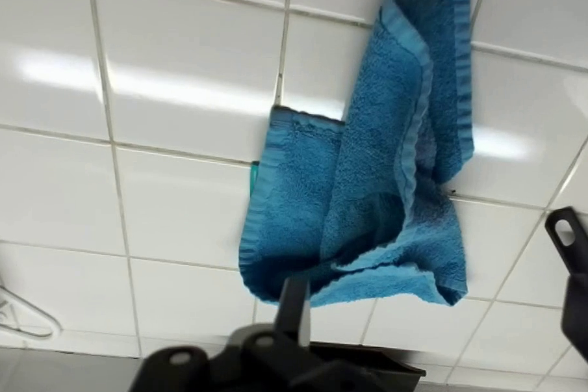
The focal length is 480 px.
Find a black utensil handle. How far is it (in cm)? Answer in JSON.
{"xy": [580, 257], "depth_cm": 39.0}
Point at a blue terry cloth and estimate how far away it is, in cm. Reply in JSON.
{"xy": [352, 227], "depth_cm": 37.5}
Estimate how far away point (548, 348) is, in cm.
50.5
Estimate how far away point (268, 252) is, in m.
0.400
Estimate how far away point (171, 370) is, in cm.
10.3
